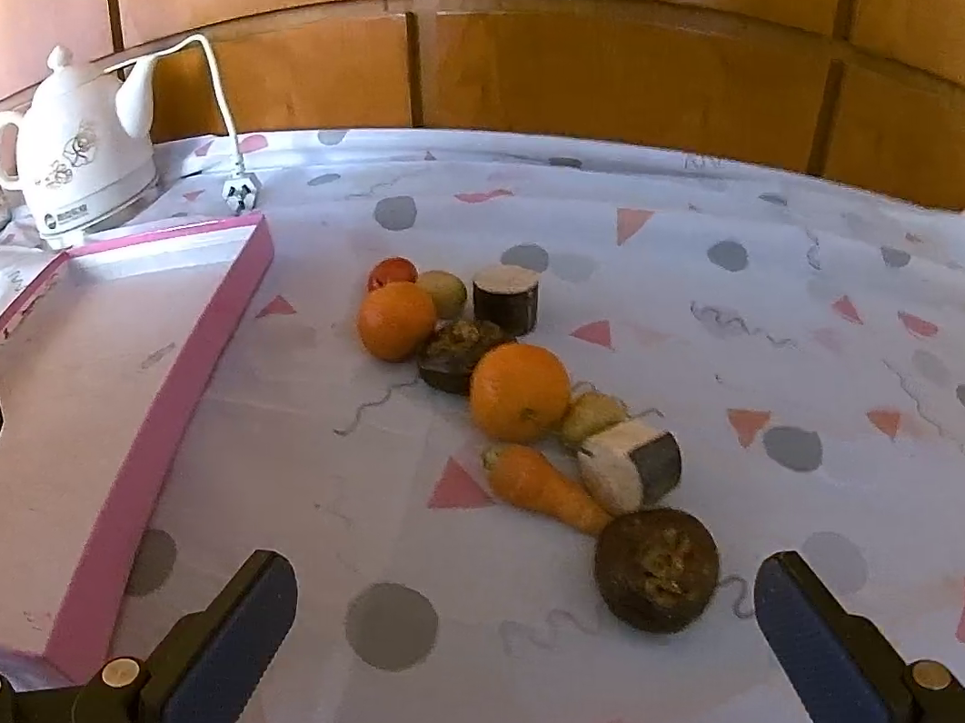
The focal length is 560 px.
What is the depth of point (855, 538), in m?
0.196
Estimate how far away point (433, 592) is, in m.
0.177
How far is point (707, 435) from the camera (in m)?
0.241
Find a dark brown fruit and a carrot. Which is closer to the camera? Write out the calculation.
Dark brown fruit: at (457, 346), depth ≈ 24.6 cm
Carrot: at (523, 477), depth ≈ 20.2 cm
Depths: 20.2 < 24.6
Answer: carrot
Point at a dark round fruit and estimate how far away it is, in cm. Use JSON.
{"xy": [654, 555], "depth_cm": 16.8}
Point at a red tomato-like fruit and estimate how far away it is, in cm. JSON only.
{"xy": [397, 263], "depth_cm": 29.7}
